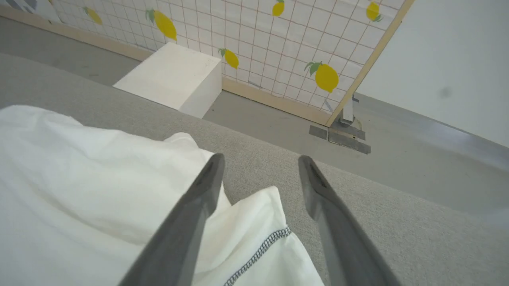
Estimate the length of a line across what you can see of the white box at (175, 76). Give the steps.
True size ≈ 29.0 cm
Opposite edges: (140, 63), (219, 92)
Size in pixels = sqrt((219 - 140)^2 + (92 - 63)^2) = 84 px
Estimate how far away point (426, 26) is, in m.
0.60
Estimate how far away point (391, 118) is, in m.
0.88
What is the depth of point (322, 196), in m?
0.08
